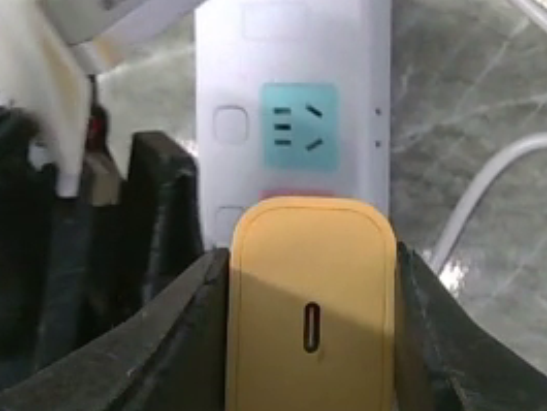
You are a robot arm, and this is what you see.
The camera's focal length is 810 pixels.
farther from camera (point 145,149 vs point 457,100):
Point 457,100.
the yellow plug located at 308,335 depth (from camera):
13.5cm.
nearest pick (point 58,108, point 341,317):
Point 341,317.
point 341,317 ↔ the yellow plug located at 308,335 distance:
0.6cm.
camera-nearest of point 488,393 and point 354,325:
Point 488,393.
